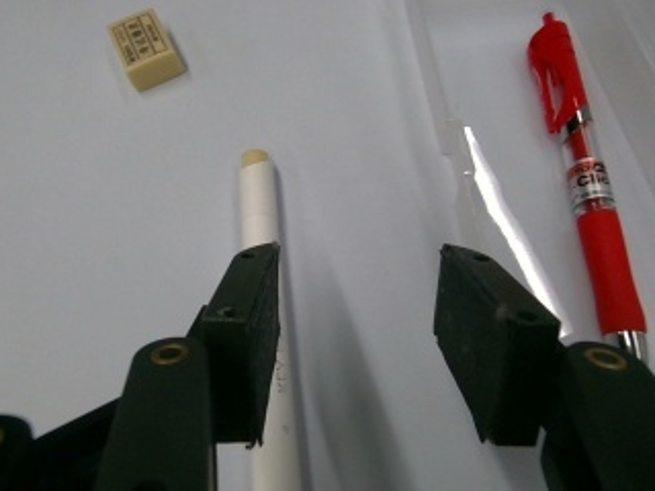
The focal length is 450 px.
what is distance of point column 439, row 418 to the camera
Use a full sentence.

The z-distance from the camera to point column 439, row 418 is 13 cm.

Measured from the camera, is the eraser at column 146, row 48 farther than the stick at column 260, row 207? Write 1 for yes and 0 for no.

1

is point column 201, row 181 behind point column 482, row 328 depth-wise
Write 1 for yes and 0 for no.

1

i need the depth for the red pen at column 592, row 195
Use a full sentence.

The camera is separated from the red pen at column 592, row 195 by 14 cm.

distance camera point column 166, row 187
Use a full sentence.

The camera is separated from point column 166, row 187 by 17 cm.

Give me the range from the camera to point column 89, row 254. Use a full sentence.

From the lens, point column 89, row 254 is about 16 cm away.

